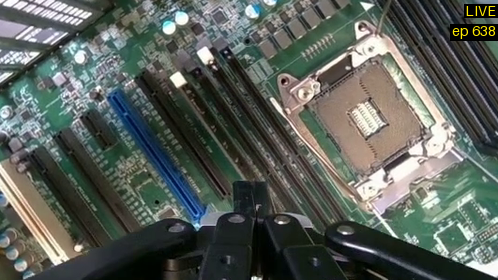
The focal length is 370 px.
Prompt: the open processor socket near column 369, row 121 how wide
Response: ~0.076 m

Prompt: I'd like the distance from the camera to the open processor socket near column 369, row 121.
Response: ~0.222 m

